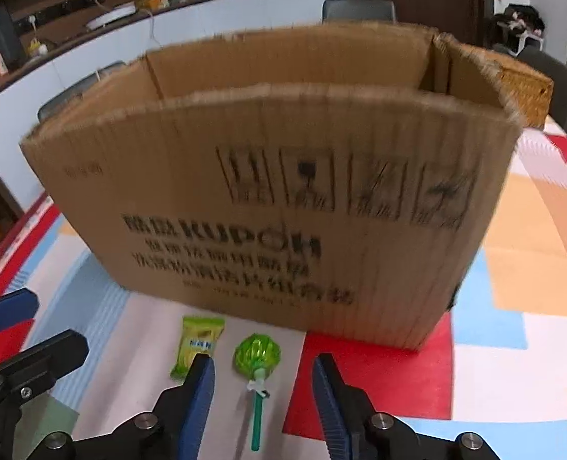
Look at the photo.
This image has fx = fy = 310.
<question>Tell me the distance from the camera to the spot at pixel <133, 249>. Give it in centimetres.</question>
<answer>Roughly 17.2 cm from the viewpoint.</answer>
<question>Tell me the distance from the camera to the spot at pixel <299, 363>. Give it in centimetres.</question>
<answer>Roughly 17.5 cm from the viewpoint.</answer>
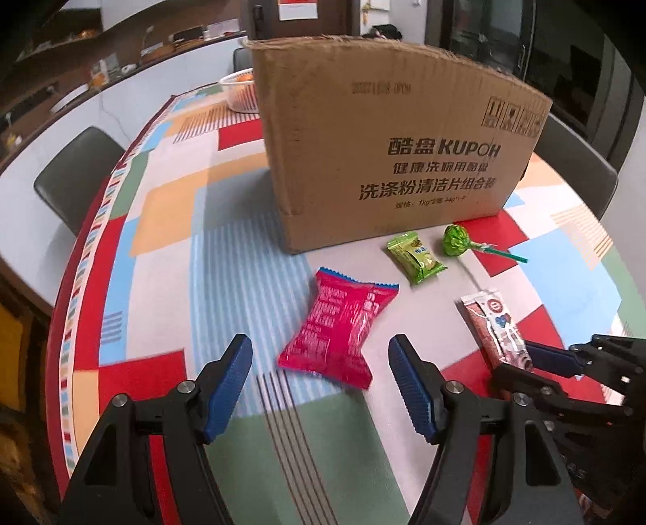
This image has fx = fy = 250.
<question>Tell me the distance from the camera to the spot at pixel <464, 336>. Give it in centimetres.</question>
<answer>Roughly 15.3 cm from the viewpoint.</answer>
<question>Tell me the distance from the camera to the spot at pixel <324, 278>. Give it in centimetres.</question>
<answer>Roughly 16.6 cm from the viewpoint.</answer>
